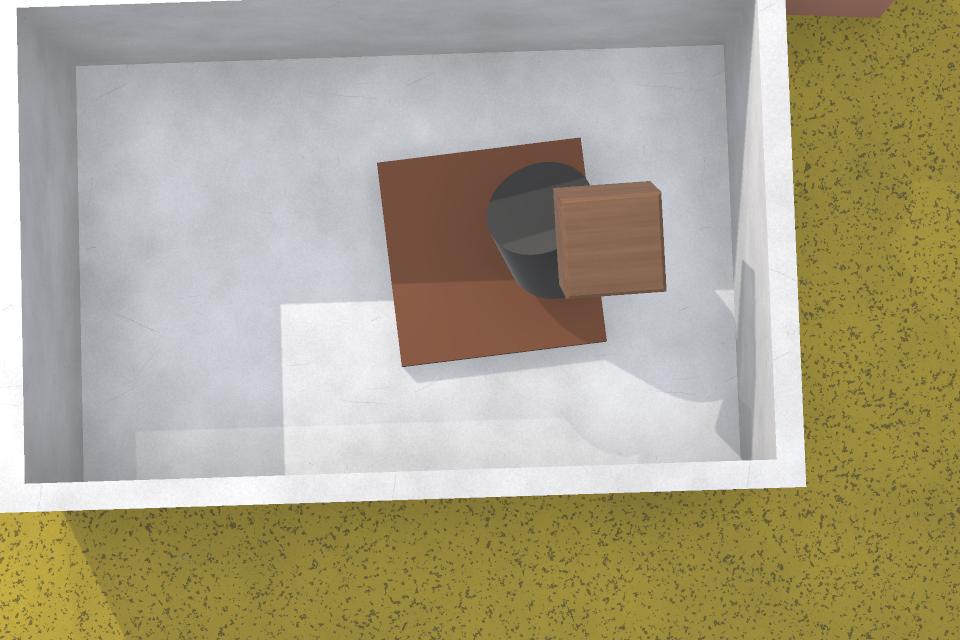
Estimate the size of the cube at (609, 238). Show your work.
True size ≈ 4.5 cm
Edge pixels: (606, 184), (614, 295)
Size in pixels = √((614 - 606)² + (295 - 184)²) = 111 px
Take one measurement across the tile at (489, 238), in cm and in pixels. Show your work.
True size ≈ 8.7 cm
Edge pixels: (479, 150), (504, 353)
Size in pixels = √((504 - 479)² + (353 - 150)²) = 205 px
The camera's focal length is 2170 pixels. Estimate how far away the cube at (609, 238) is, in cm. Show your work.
Depth = focal length · true size / size in pixels = 2170 · 4.5 / 111 = 88.0 cm
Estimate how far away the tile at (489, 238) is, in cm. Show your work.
Depth = focal length · true size / size in pixels = 2170 · 8.7 / 205 = 92.1 cm
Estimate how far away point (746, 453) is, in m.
0.900
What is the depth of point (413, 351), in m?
0.919
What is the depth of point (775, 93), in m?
0.815
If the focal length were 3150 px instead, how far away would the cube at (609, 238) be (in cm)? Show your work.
Depth = focal length · true size / size in pixels = 3150 · 4.5 / 111 = 127.7 cm
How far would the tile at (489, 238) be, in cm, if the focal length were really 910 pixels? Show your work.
Depth = focal length · true size / size in pixels = 910 · 8.7 / 205 = 38.6 cm
